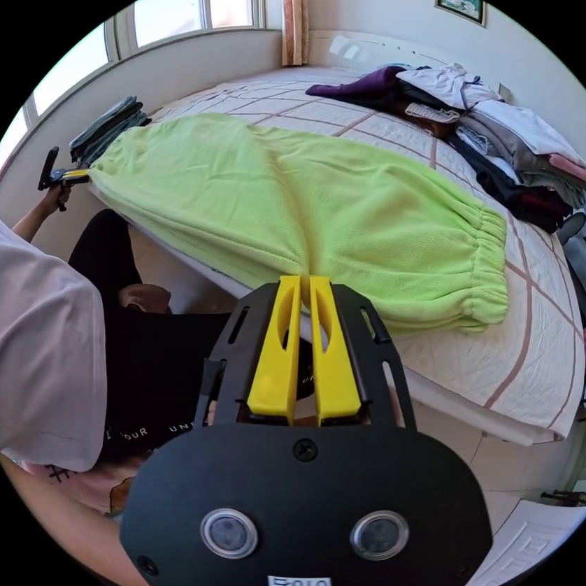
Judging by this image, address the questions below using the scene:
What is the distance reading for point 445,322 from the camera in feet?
0.484

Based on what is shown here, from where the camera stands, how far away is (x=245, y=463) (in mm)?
39

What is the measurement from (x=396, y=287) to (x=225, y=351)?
0.159 m

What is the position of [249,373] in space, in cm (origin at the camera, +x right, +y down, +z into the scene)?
(-1.7, 3.0, 6.9)

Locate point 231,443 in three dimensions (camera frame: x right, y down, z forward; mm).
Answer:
(-19, 42, 44)

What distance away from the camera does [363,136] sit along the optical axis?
0.299 meters

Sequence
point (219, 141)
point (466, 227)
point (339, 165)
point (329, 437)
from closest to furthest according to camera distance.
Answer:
point (329, 437) → point (466, 227) → point (339, 165) → point (219, 141)

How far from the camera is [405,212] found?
18.9cm

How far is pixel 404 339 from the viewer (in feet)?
0.546

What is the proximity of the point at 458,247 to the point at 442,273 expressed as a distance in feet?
0.132

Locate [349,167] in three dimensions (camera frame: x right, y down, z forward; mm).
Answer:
(72, -172, 228)

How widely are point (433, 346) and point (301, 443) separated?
177 millimetres

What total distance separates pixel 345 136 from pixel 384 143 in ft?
0.249

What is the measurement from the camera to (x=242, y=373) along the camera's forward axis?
0.069 metres

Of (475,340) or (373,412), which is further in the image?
(475,340)

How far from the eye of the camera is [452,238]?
0.163m

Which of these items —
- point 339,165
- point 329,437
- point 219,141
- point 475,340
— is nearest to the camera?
point 329,437

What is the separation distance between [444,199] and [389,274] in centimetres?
15.2

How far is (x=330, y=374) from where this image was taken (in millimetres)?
67

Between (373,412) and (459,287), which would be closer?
(373,412)

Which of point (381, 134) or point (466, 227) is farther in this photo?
point (381, 134)

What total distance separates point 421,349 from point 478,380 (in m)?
0.092

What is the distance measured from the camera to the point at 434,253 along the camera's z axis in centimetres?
16.5
